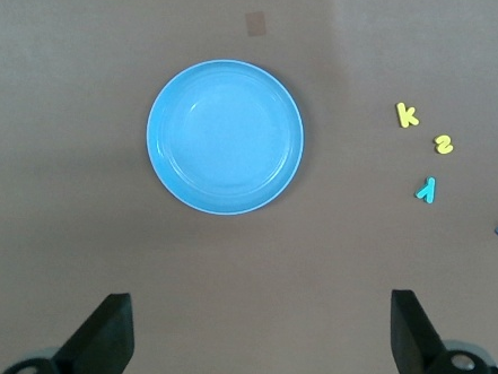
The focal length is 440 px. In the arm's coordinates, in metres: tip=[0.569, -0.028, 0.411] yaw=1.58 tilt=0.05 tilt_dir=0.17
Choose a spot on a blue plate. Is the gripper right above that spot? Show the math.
Blue plate: at (224, 123)
Where the gripper would land: (281, 139)
Error right in the image ≈ -0.074 m
Error up in the image ≈ 0.023 m
Image right, in the arm's axes = (cos(yaw), sin(yaw)) = (cos(1.58), sin(1.58)) = (-0.009, 1.000)
Image up, in the arm's axes = (-sin(yaw), cos(yaw)) = (-1.000, -0.009)
Move = error right * image right + error up * image up = -0.074 * (-0.009, 1.000) + 0.023 * (-1.000, -0.009) = (-0.022, -0.074) m
Target = tip + move = (0.569, -0.028) + (-0.022, -0.074) = (0.547, -0.102) m
Distance to move = sqrt((-0.022)^2 + (-0.074)^2) = 0.077 m
Lined up (within 0.02 m)? 0.077 >= 0.02, so no
